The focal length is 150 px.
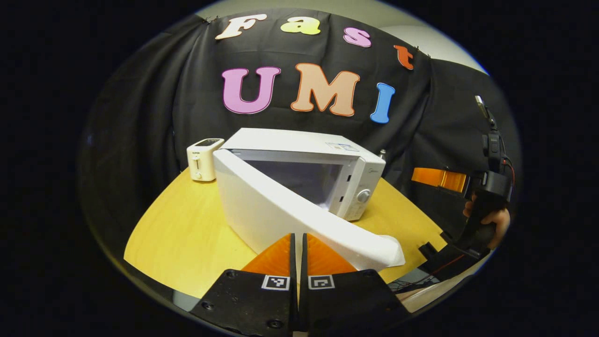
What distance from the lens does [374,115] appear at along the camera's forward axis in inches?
28.83

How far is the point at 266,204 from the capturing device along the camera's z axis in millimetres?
175

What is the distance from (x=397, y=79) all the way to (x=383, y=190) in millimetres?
777

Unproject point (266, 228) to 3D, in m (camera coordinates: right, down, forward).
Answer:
(-0.048, 0.093, 0.199)

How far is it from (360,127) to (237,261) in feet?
2.88

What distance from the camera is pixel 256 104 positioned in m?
0.67

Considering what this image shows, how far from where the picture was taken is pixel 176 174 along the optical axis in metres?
0.71

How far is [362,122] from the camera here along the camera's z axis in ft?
2.48

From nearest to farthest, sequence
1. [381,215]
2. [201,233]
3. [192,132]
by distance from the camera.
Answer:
[201,233], [381,215], [192,132]

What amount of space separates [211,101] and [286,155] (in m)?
0.69

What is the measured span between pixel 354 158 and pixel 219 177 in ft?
1.04

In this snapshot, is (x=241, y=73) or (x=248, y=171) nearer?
(x=248, y=171)

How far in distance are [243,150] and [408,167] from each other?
3.508ft

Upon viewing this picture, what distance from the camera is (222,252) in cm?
27.7

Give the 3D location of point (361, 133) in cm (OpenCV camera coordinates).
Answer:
(36.6, -25.6, 79.4)

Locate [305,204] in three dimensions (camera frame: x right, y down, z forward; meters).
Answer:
(0.007, 0.041, 0.160)

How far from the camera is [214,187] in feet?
1.75

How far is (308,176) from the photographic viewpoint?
576mm

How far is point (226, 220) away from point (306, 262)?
1.144 ft

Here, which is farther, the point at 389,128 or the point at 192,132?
the point at 389,128

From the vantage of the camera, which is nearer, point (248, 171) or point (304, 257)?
point (304, 257)

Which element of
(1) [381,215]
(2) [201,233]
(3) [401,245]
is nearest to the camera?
(2) [201,233]

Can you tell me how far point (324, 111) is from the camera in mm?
710
